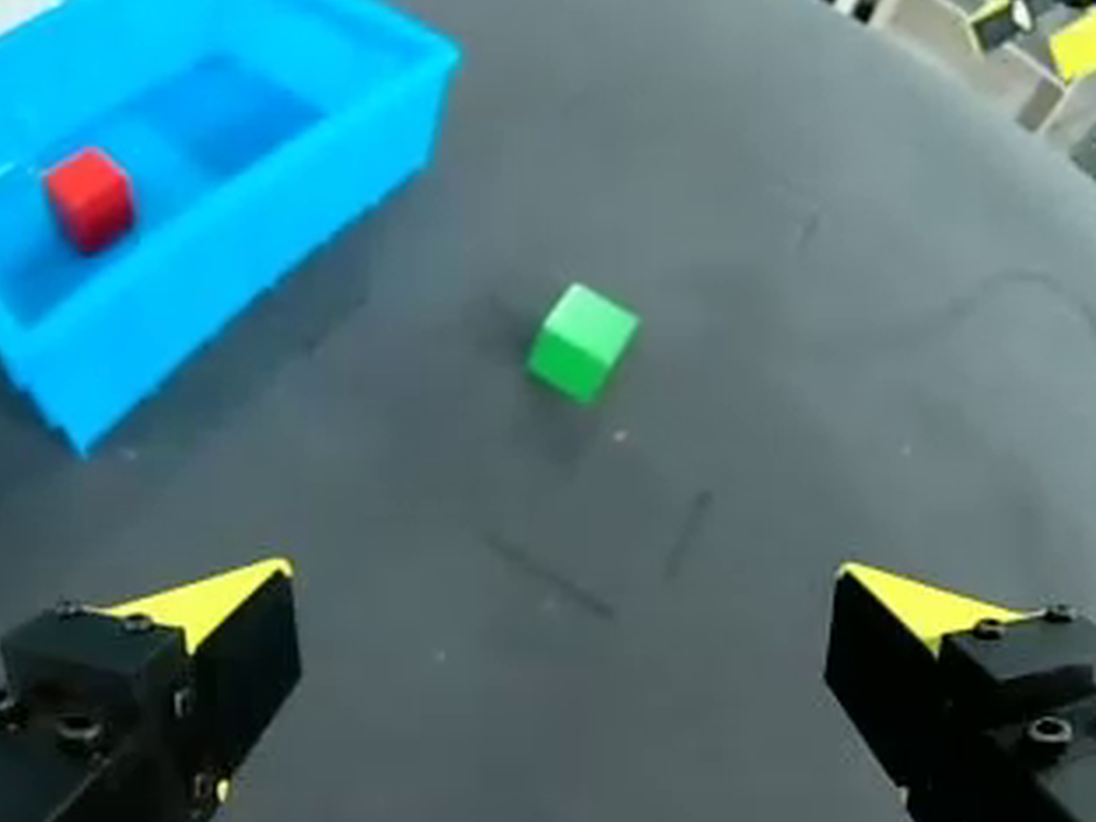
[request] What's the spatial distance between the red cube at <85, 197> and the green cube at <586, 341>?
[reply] 212 millimetres
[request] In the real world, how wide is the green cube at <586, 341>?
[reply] 33 millimetres
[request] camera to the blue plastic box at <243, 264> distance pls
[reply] 260 millimetres
